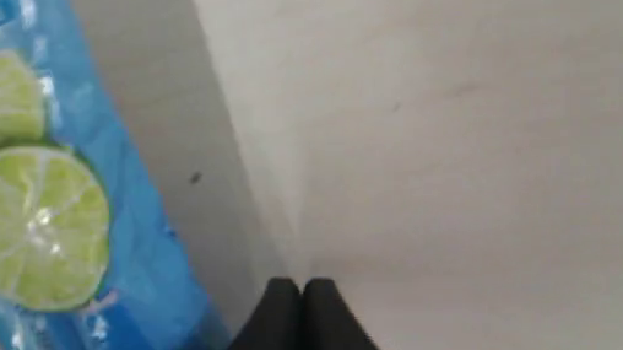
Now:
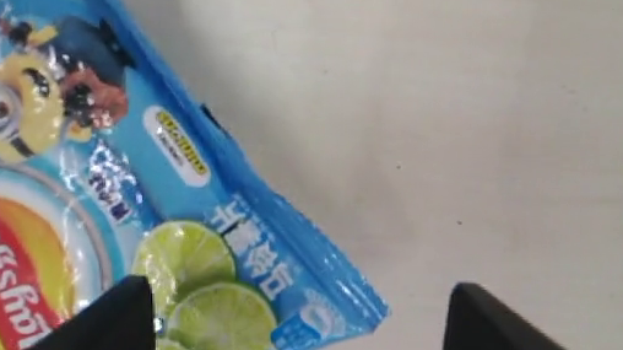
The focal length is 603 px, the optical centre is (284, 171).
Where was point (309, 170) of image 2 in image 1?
out of view
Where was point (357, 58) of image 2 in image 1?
out of view
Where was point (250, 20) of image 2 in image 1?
out of view
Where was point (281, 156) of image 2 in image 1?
out of view
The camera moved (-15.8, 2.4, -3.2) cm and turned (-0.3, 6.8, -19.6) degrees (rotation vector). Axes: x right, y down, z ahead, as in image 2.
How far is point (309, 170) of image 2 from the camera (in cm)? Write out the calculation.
In image 1: out of view, so can't triangulate
Depth by eye: about 17.3 cm
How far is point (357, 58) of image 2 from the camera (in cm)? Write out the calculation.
In image 1: out of view, so can't triangulate
Depth by eye: about 16.8 cm
